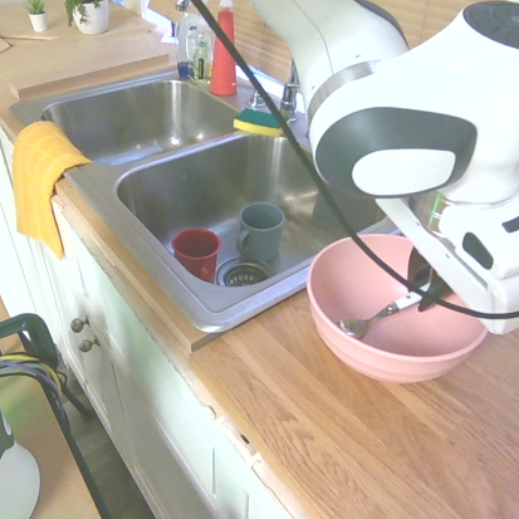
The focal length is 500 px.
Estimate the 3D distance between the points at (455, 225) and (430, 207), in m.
0.025
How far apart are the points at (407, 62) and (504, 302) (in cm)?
21.1
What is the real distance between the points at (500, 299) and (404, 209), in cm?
13.6
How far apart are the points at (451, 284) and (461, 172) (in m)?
0.158
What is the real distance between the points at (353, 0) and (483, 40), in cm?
12.8
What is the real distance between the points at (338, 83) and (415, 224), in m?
0.203
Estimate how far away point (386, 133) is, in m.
0.330
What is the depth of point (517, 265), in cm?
37.9
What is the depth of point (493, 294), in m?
0.413
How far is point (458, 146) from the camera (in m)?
0.333
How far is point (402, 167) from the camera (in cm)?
34.6
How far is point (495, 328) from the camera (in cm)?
42.8
